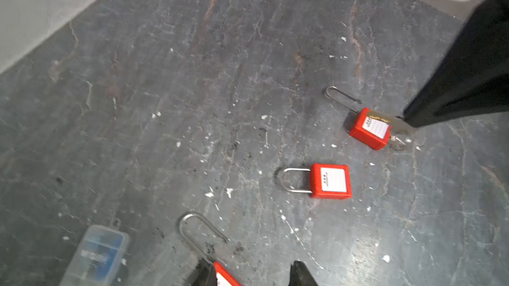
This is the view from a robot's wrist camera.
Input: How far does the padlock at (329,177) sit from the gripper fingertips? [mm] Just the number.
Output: 198
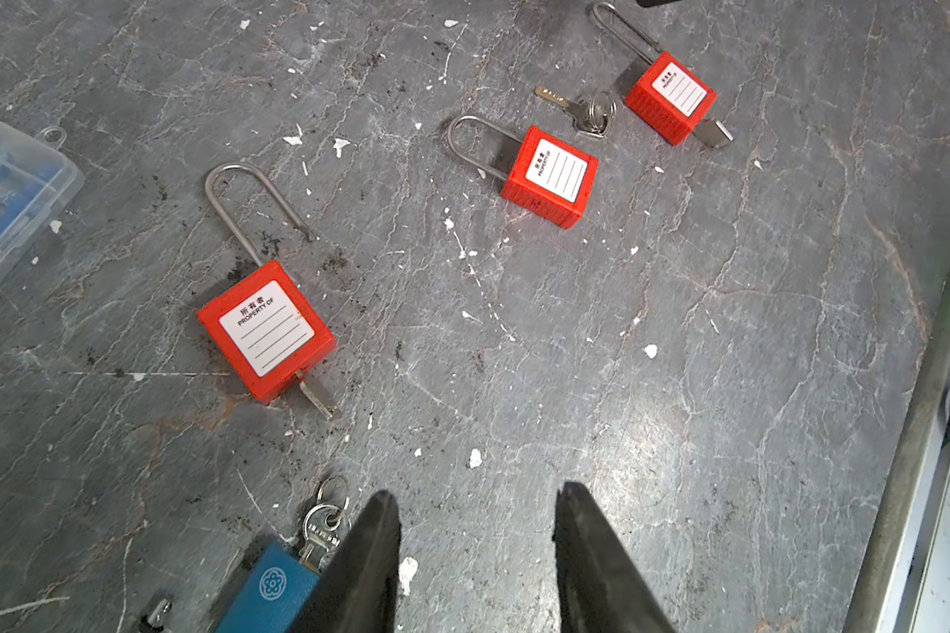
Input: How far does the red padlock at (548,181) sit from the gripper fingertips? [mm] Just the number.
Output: 194
